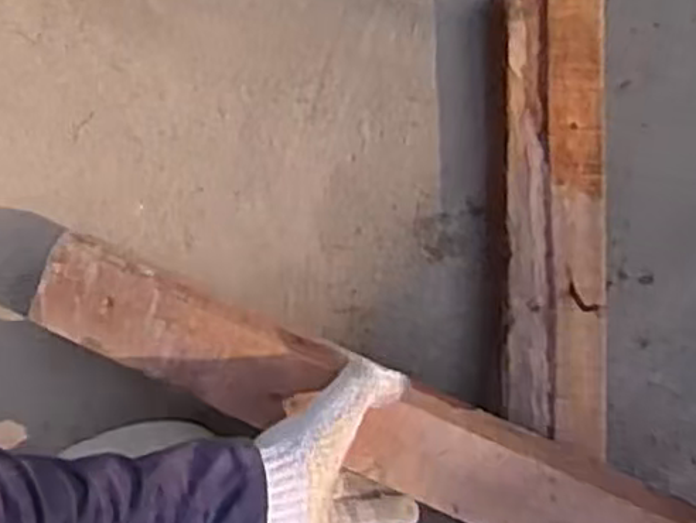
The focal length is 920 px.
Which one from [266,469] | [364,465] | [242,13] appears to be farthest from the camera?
[242,13]

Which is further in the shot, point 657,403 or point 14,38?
point 657,403

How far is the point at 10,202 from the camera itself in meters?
0.608

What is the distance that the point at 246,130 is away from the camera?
63.9cm

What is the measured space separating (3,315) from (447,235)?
31.5 cm

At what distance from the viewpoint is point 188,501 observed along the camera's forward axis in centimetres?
44.3

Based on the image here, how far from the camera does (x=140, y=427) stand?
2.006 ft

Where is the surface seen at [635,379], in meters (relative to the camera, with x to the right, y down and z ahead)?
(0.210, 0.087, 0.700)

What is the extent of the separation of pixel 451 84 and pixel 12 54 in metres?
0.308

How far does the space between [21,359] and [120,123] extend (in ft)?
0.578

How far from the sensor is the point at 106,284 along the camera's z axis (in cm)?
55.3

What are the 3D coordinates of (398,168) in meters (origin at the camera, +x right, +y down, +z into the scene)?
(0.035, -0.066, 0.660)

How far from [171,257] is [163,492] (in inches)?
9.07

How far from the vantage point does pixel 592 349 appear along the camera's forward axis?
634 millimetres

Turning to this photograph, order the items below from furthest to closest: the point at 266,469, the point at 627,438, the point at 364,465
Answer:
1. the point at 627,438
2. the point at 364,465
3. the point at 266,469

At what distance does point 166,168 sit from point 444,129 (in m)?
0.201

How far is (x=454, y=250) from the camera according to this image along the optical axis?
0.666 m

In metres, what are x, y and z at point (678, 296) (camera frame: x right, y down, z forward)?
(0.241, 0.025, 0.702)

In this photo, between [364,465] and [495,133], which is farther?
[495,133]

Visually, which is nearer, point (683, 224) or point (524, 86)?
point (524, 86)

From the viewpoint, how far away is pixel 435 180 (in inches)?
26.26

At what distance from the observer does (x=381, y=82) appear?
653 millimetres

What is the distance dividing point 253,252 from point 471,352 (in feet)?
0.565
